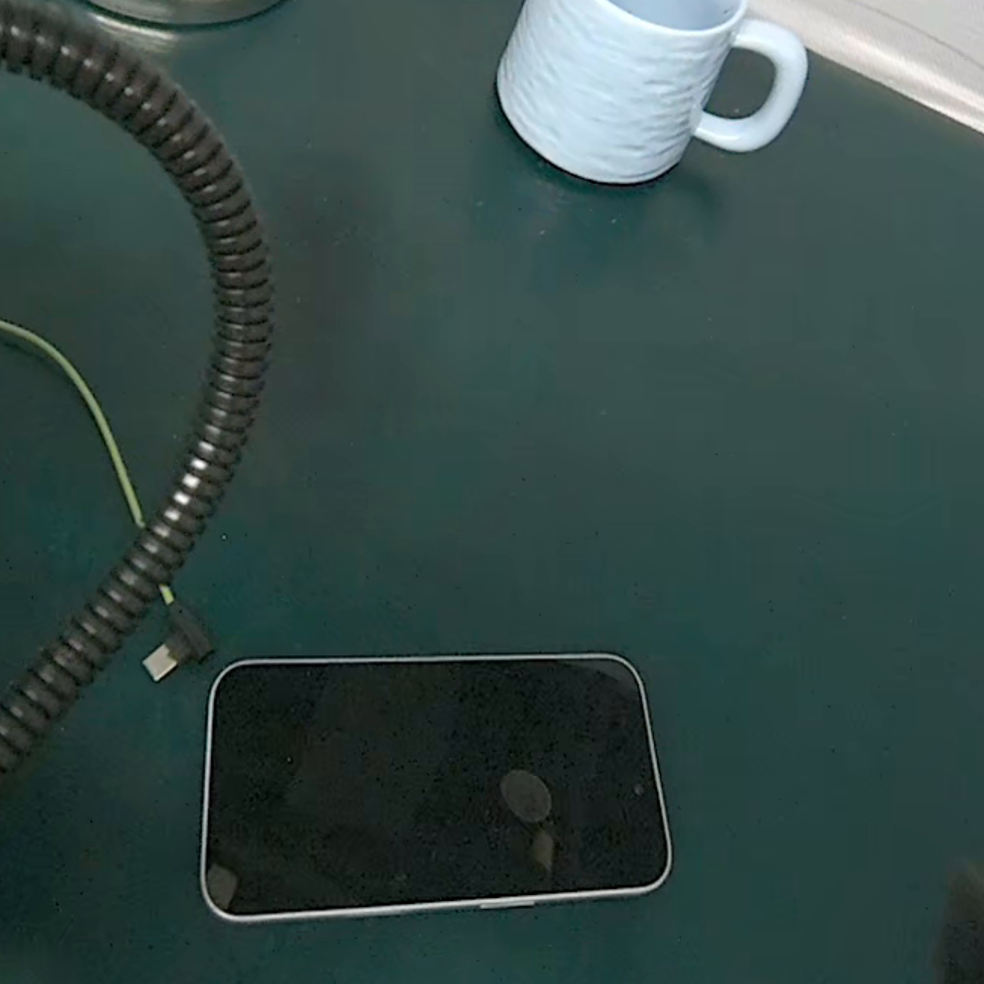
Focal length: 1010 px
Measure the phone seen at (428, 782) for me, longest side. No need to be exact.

15 cm

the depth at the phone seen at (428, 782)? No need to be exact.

33 cm

